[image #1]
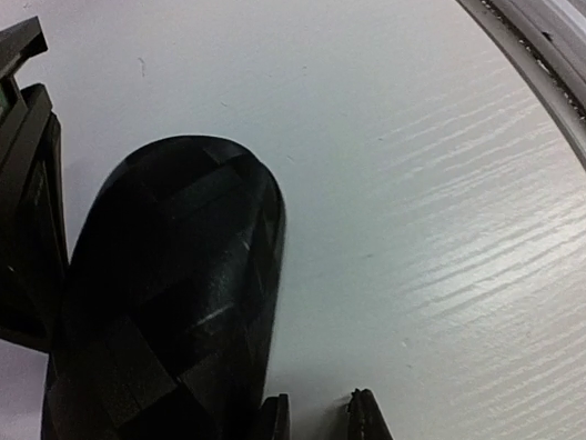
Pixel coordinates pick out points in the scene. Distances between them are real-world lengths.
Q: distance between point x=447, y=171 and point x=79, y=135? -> 17.0 centimeters.
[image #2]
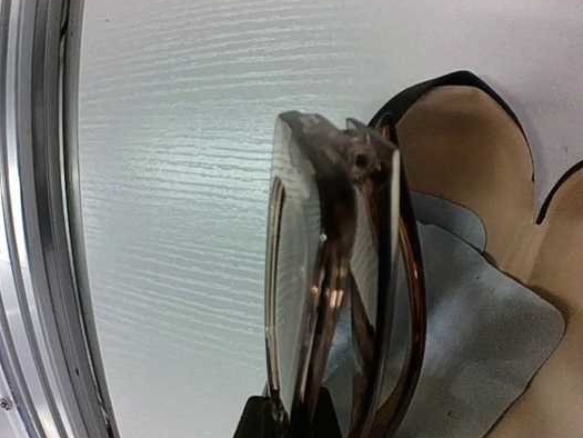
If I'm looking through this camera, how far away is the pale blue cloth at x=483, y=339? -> 10.1 centimeters.
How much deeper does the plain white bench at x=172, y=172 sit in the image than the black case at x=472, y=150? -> 4.3 centimeters.
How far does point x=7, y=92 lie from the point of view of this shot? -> 14.6 centimeters.
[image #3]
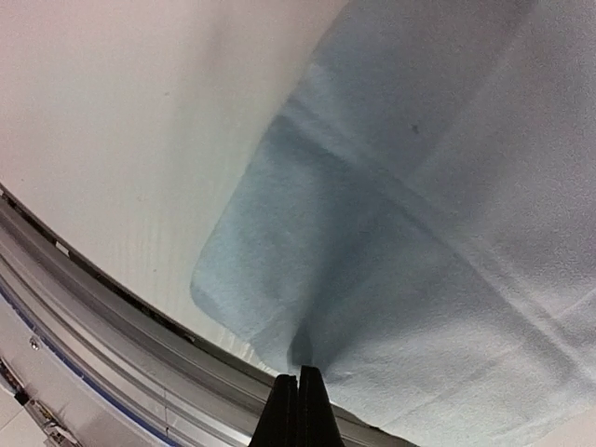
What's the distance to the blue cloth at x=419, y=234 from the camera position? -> 6.8 centimeters.
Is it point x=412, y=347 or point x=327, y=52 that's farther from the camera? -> Point x=412, y=347.
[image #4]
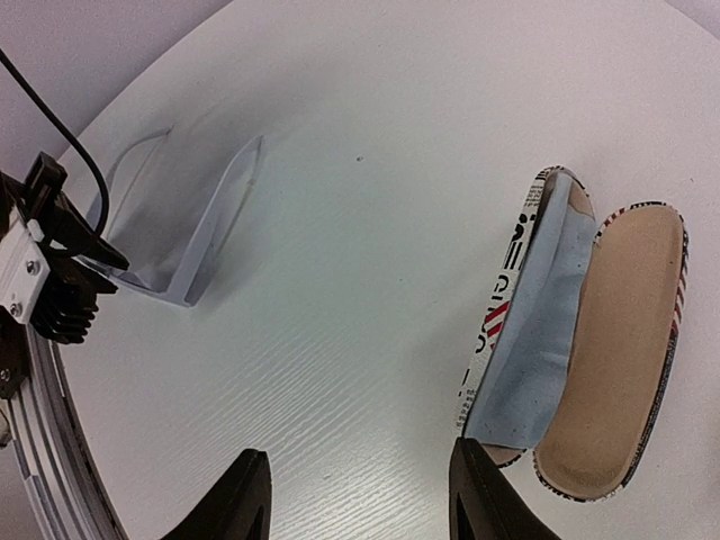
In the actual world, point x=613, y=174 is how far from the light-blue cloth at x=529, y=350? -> 13.7 centimeters.
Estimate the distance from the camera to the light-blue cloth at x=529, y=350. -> 18.4 centimeters.
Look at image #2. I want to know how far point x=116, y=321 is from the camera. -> 16.9 centimeters.
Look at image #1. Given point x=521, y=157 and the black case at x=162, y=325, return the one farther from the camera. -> Point x=521, y=157.
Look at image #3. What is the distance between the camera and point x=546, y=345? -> 6.5 centimeters.
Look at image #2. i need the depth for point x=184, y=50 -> 12.9 centimeters.
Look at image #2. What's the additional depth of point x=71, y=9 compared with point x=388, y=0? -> 3.3 centimeters.
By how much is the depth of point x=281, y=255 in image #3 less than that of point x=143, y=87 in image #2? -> 5.4 centimeters.
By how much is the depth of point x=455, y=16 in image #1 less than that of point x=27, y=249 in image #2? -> 2.9 centimeters.
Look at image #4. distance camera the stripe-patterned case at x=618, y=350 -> 16.1 centimeters.
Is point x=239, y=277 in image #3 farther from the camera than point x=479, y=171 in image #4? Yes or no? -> No.
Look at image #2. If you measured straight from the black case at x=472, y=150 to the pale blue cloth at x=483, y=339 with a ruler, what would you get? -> 5.6 centimeters.
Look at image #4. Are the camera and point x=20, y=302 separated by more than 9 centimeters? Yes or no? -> Yes.
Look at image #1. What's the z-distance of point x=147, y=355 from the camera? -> 7.6 centimeters.
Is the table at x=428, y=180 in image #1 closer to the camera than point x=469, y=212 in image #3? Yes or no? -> No.
